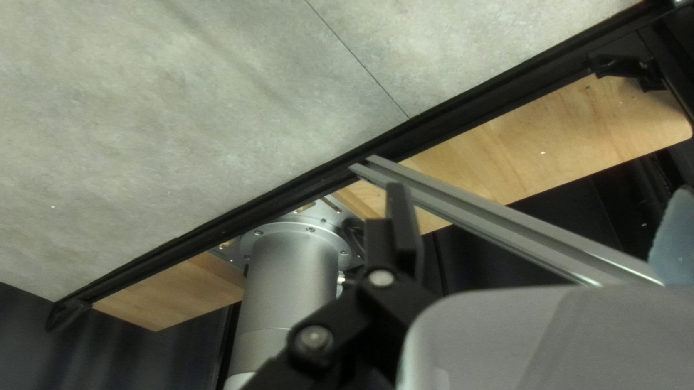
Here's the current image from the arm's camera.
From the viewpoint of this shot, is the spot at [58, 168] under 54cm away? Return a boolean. true
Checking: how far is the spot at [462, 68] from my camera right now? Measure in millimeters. around 312mm
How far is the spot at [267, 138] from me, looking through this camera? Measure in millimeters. around 374mm
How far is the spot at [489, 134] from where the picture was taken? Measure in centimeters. around 36.7cm
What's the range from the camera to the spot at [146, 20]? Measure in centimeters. around 29.3cm
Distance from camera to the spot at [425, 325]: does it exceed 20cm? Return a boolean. false
